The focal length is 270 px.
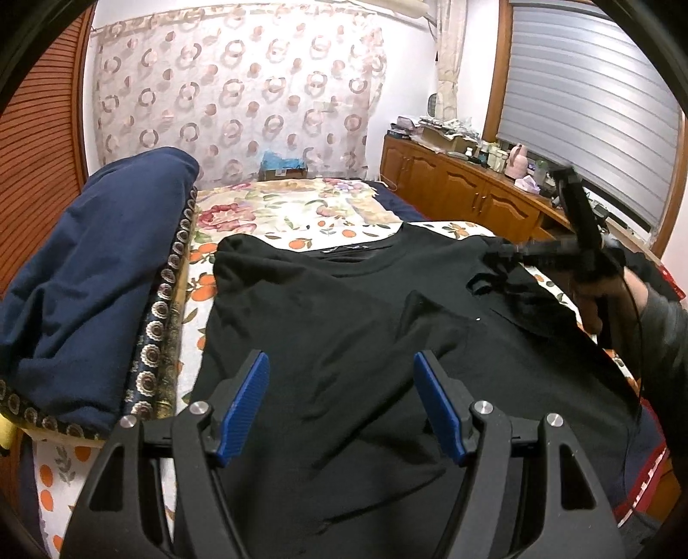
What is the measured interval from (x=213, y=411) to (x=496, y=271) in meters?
0.323

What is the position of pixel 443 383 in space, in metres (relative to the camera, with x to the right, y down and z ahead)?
(0.036, 0.035, 0.086)

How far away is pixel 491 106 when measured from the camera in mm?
1382

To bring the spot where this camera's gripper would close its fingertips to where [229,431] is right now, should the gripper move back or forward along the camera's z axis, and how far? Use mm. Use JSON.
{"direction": "back", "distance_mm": 64}

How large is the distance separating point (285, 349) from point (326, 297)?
0.069m

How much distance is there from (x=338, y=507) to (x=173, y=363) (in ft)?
0.489

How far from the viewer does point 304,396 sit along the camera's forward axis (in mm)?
167

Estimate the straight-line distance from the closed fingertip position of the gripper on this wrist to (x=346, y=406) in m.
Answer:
0.059

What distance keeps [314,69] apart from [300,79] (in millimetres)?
135

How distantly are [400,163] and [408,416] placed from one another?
7.048 ft

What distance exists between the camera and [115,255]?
12.5 cm

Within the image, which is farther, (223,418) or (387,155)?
(387,155)

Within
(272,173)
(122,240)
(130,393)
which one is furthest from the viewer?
(272,173)

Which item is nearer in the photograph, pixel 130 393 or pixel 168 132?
pixel 130 393

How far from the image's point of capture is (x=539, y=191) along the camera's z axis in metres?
1.120

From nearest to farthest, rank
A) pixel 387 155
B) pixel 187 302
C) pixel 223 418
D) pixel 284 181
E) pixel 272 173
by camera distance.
pixel 223 418 → pixel 187 302 → pixel 284 181 → pixel 272 173 → pixel 387 155

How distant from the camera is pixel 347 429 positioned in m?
0.151

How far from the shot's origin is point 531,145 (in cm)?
126.8

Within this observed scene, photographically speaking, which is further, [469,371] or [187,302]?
[187,302]

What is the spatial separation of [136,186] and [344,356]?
224mm

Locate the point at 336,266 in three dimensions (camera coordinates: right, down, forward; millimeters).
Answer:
(-7, -21, 286)

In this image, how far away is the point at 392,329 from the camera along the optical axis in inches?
9.10

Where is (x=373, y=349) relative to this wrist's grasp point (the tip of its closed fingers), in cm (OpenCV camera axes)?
(2.6, 1.7, 8.0)

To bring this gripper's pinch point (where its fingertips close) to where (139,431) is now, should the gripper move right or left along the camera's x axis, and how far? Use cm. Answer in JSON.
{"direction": "left", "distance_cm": 6.3}

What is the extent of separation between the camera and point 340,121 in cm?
178.9

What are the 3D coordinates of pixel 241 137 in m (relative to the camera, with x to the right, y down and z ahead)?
(-0.739, -1.090, 1.624)

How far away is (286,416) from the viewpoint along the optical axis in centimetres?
15.3
